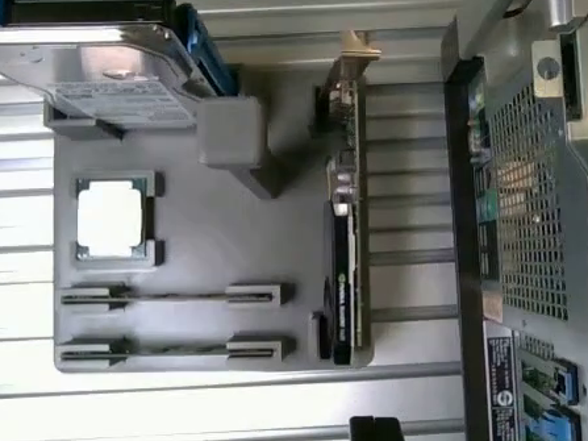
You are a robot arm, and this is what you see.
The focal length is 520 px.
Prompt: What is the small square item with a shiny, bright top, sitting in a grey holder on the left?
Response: It is a computer processor.

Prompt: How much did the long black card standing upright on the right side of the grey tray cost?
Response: The photo can't tell us what the card cost.

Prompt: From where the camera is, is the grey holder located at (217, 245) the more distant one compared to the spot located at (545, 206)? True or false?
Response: true

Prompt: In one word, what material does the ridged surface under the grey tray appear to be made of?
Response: Metal

